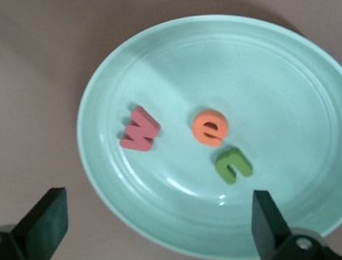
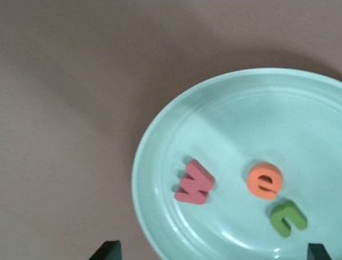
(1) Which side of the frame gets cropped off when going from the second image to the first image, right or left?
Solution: left
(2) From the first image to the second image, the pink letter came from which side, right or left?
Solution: left
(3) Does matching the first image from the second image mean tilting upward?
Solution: no
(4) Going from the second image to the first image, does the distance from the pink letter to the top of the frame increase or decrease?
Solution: decrease
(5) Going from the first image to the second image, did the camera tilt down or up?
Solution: up
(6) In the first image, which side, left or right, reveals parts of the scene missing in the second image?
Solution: right
